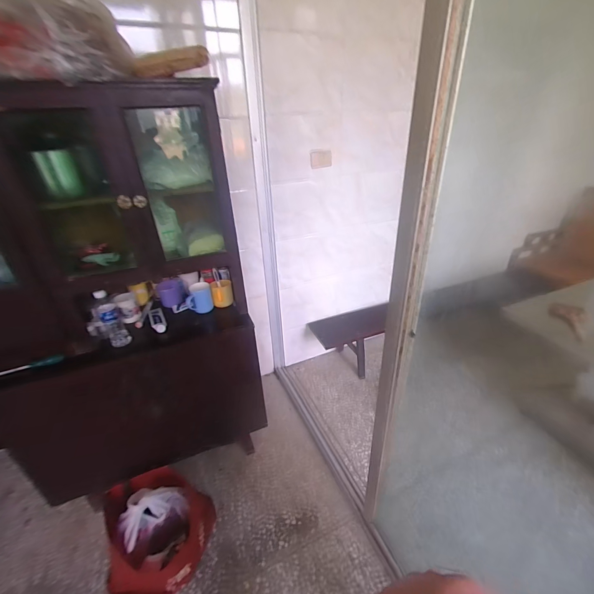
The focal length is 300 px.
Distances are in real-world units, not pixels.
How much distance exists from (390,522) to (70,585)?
1.155 metres

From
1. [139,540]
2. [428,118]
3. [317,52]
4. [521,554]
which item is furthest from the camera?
[317,52]

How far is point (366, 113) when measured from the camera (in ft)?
5.316

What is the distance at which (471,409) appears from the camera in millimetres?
1738

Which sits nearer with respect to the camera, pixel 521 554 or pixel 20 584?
pixel 20 584

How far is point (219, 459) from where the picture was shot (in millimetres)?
1453

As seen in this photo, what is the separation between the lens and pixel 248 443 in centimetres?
151.4

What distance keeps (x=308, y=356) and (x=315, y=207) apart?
3.370 ft

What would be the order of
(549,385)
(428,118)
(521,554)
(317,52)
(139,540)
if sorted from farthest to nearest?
(549,385) > (317,52) > (521,554) > (139,540) > (428,118)

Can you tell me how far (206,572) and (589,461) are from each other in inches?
71.78

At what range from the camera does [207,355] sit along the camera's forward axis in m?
1.321

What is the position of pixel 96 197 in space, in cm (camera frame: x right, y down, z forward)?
(-70.1, -34.9, 105.6)

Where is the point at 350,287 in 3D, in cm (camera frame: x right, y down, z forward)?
(36.0, -6.1, 203.5)

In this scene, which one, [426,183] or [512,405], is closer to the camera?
[426,183]

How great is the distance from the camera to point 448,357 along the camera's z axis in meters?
1.961

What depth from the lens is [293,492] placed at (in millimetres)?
1375

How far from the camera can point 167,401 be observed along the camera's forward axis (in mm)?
1195

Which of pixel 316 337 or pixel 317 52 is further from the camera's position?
pixel 316 337

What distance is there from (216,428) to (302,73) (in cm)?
173.0

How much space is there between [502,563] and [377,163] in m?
1.890

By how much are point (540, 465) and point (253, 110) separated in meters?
2.180

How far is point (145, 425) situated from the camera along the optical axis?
115.4cm

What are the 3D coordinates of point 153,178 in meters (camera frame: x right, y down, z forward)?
(-0.513, -0.422, 1.079)
